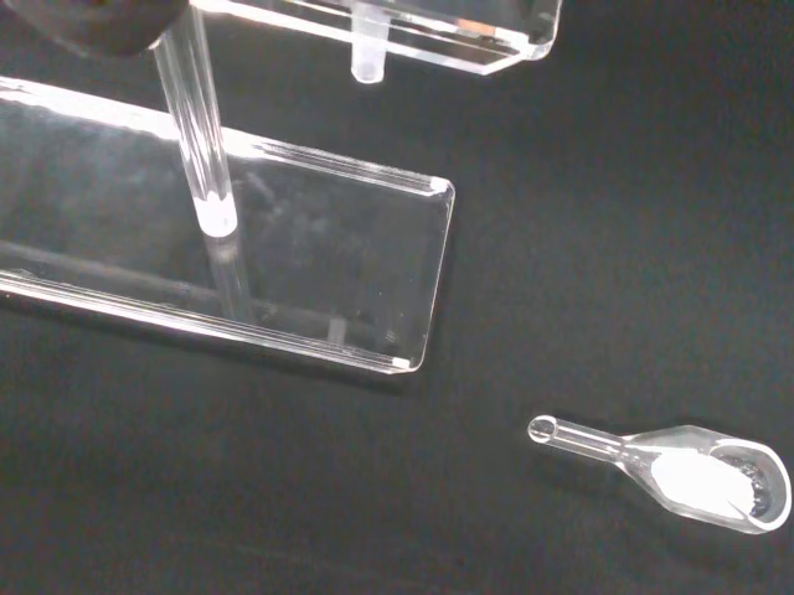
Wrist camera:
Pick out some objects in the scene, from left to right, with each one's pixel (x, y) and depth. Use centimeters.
clear plastic tray: [333, 258], 33.4 cm
clear plastic scoop: [695, 472], 31.0 cm

